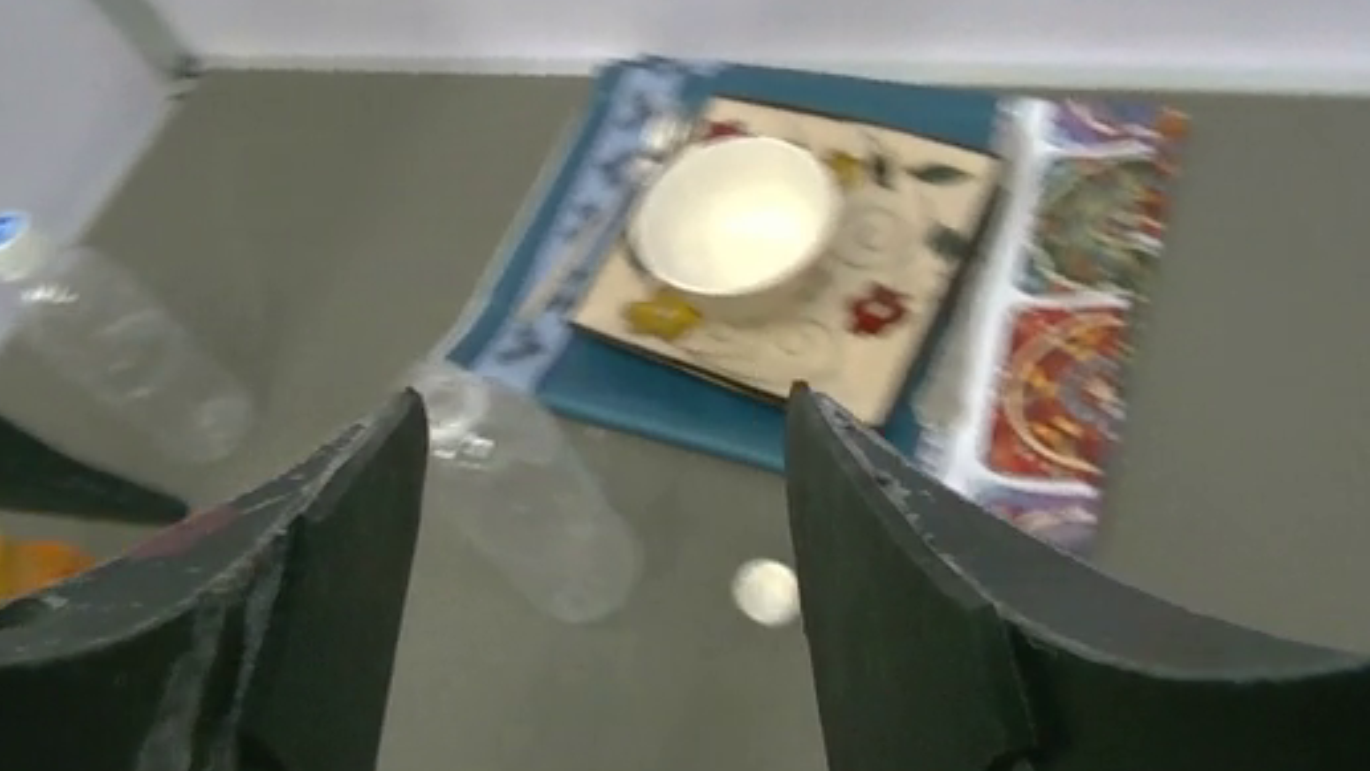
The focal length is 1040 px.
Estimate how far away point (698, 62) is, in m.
0.804
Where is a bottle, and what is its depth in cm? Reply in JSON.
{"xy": [91, 324], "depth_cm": 58.2}
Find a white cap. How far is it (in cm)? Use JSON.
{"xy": [3, 245], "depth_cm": 53.8}
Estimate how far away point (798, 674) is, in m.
0.506
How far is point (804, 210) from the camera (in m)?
0.603
